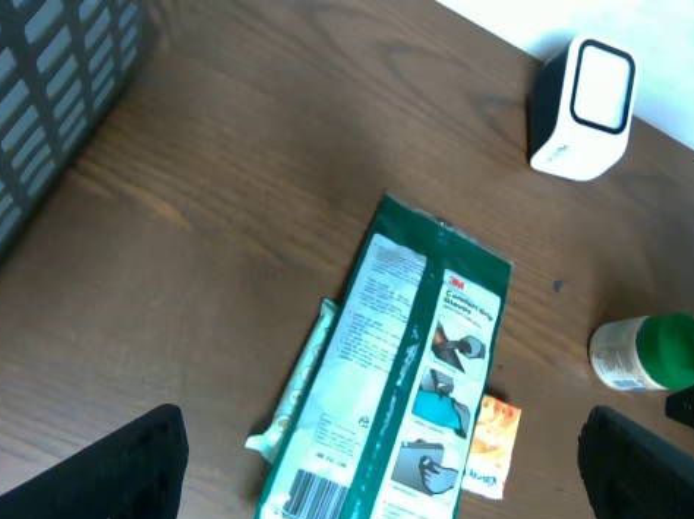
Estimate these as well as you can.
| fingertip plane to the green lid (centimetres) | 26.1 |
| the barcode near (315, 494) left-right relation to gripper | left |
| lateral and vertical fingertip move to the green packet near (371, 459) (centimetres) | left: 0.6 / down: 19.3 |
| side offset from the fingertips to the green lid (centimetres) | right: 25.0 |
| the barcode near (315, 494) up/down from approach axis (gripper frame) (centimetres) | down: 19.8 |
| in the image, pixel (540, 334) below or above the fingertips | above |
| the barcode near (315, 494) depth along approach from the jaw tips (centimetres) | 13.9 |
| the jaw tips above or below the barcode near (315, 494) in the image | above |
